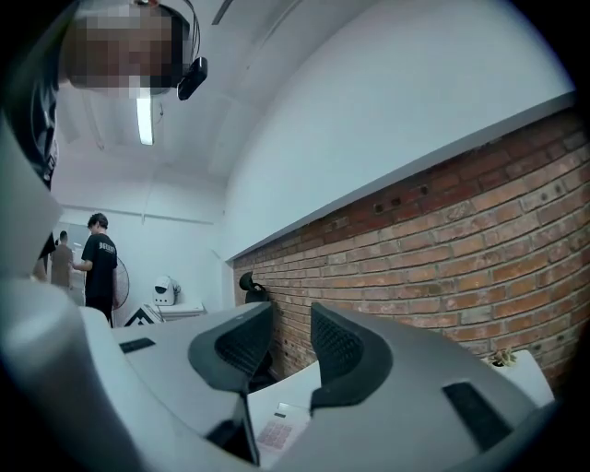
**Say which is nearer to the lens: the point at (172,294) or the point at (190,256).**
point at (172,294)

**For this image, determine the depth of the point at (307,250). Report lengths in feet. Roughly is fine.**
3

**Say which is nearer to the lens: the point at (379,220) or the point at (289,152).**
point at (379,220)

**Let me know the depth of the point at (181,154). Report lengths in feet. Roughly is fine.**
7

**The point at (222,305) is less than 20 ft from camera, true? Answer yes or no.**
yes

